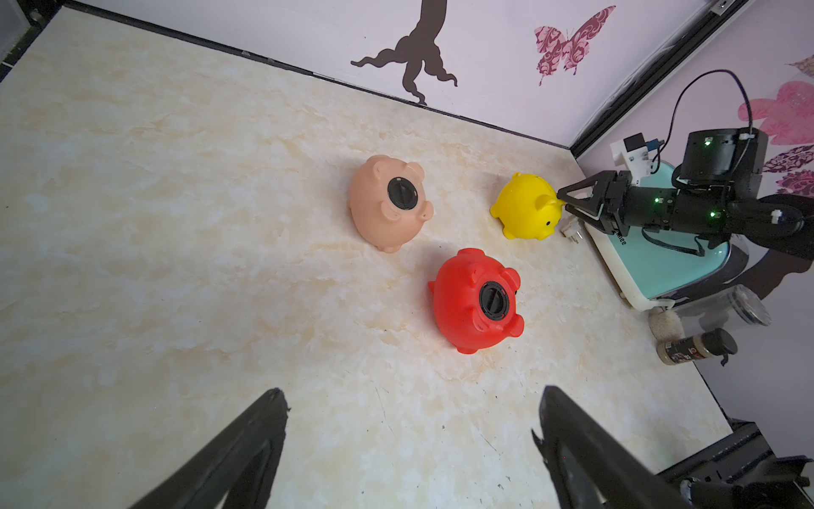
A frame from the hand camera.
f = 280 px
<question>At a constant speed, which of the yellow piggy bank at x=527, y=209 or the red piggy bank at x=473, y=289 would the camera reach sooner if heading straight for it?</question>
<answer>The red piggy bank.</answer>
<question>To avoid crossing, the arm entering from the image's left edge should take which object, the peach-pink piggy bank at x=391, y=209 or the yellow piggy bank at x=527, y=209?</question>
<answer>The peach-pink piggy bank.</answer>
<question>For a viewer looking at a mirror reflection of this photo, which item sits on the right-hand side, the yellow piggy bank at x=527, y=209 or the peach-pink piggy bank at x=391, y=209?</question>
<answer>The peach-pink piggy bank.</answer>
<question>If you ran a tape measure from the lens to each object, which of the red piggy bank at x=473, y=289 or the yellow piggy bank at x=527, y=209 would give the larger reading?</question>
<answer>The yellow piggy bank.</answer>
